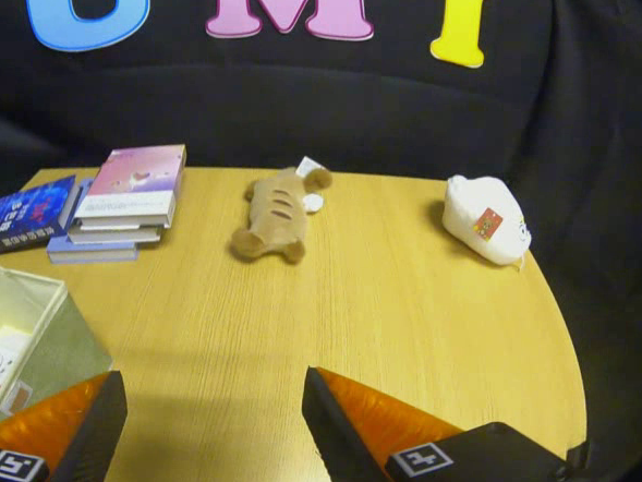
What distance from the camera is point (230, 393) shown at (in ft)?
1.266

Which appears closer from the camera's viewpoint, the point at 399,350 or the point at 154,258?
the point at 399,350

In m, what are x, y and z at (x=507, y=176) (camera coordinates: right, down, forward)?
(0.577, -0.211, 0.958)

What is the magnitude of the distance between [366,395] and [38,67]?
0.970 meters

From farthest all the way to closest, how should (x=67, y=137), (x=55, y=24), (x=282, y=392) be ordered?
1. (x=67, y=137)
2. (x=55, y=24)
3. (x=282, y=392)

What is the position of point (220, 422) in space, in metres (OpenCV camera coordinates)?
(-0.101, 0.243, 0.354)

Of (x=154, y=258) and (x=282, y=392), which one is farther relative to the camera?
(x=154, y=258)

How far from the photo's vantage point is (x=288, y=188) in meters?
0.649

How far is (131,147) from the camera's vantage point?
77.5 cm

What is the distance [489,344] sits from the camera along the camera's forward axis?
1.538 ft

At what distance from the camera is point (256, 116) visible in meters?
0.762

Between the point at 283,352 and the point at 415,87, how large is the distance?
0.701 m

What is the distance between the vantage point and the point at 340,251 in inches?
24.09

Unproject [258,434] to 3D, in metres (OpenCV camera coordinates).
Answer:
(-0.054, 0.252, 0.348)

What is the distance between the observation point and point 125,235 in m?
0.517

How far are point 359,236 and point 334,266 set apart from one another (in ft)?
0.328

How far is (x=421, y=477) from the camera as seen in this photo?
0.066 m

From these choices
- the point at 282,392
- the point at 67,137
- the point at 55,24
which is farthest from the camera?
the point at 67,137

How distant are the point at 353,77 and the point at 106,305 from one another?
71.3cm

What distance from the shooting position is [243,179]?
0.760 meters

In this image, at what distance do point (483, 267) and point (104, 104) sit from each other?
35.55 inches

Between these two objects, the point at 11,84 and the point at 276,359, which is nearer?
the point at 276,359

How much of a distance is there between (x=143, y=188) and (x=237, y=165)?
0.332 metres
